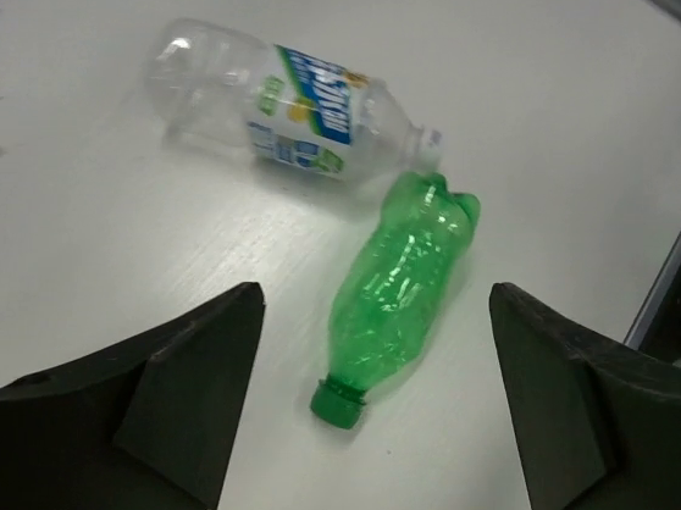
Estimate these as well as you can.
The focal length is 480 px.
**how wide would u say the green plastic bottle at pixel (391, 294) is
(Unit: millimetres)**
59 millimetres

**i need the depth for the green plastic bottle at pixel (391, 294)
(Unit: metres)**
0.282 metres

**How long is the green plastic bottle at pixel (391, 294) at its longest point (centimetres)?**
15.7 centimetres

